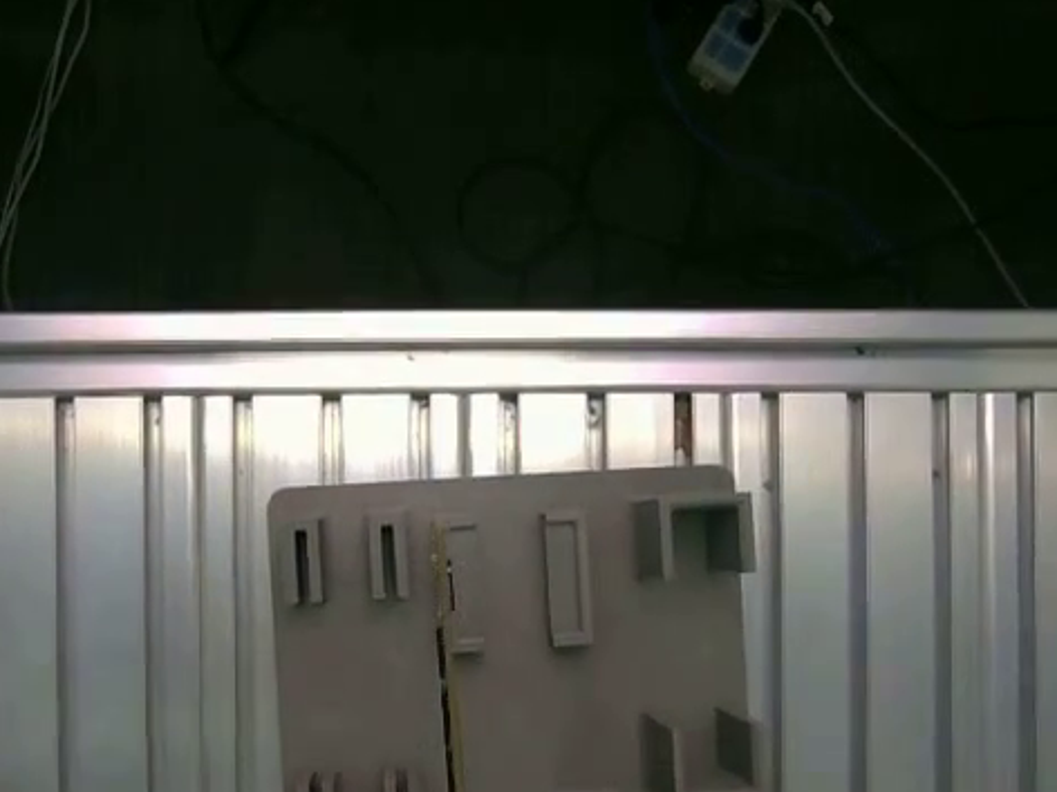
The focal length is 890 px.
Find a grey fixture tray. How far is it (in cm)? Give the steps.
Pixel: (610, 739)
Endpoints: (282, 730), (745, 706)
Size in the image = sqrt((745 - 282)^2 + (730 - 706)^2) = 464 px
Actual size: about 20.5 cm
Depth = focal length * actual size / size in the image = 890 * 20.5 / 464 = 39.3 cm
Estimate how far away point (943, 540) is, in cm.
40.3
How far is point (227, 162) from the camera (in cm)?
122.1
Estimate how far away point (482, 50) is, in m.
1.222
